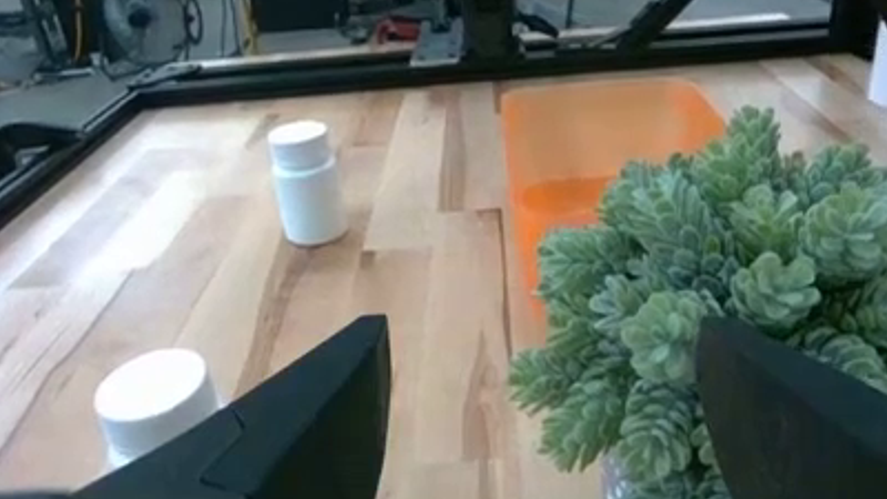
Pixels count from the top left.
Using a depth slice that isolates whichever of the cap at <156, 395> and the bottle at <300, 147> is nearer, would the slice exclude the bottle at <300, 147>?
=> yes
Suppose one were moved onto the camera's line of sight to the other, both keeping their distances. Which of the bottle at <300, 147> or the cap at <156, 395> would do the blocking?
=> the cap
